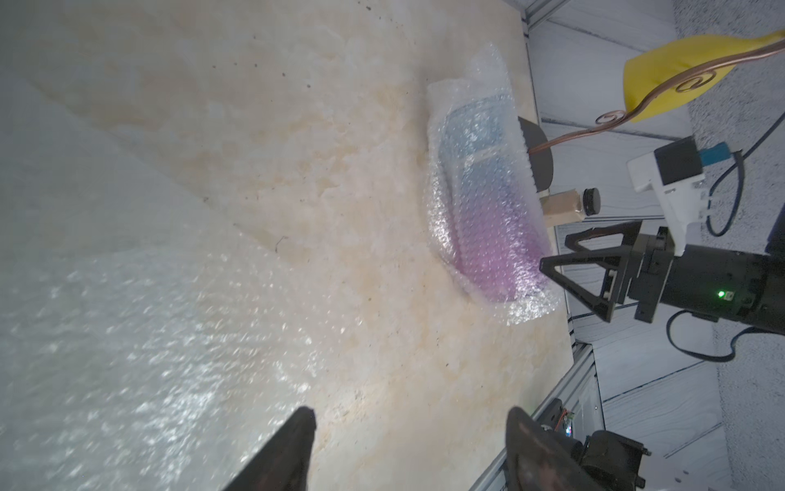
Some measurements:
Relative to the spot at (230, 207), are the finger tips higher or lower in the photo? lower
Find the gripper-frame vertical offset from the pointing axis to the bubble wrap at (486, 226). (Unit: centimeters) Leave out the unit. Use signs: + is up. -3.0
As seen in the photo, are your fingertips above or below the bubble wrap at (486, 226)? below
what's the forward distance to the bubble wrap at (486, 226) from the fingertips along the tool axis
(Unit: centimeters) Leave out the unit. 22.7
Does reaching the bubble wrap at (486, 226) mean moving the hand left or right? right
